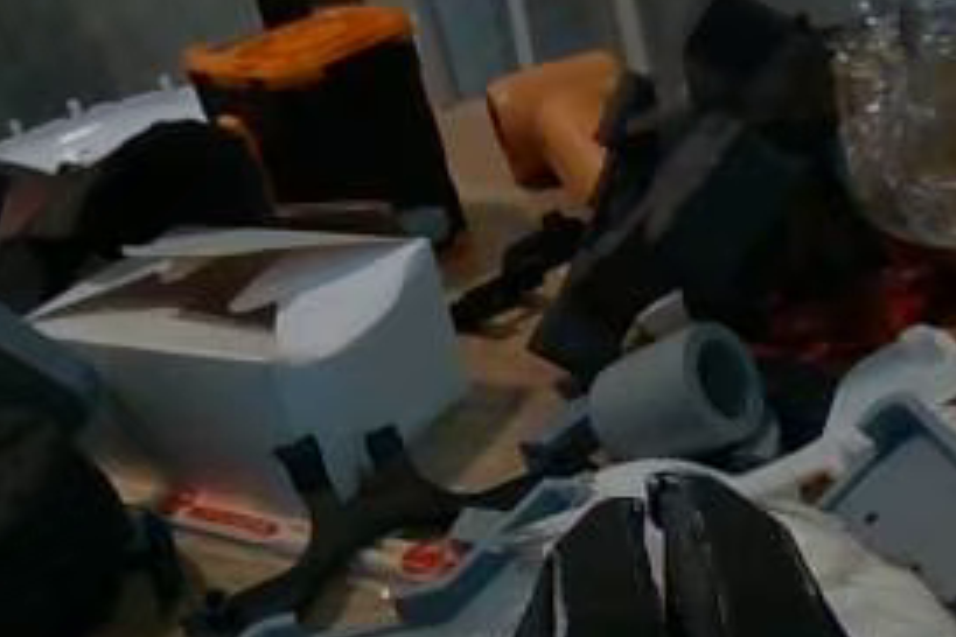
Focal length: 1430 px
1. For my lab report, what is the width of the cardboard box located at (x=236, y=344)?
3.7in.
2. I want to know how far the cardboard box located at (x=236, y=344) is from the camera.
14.2in.
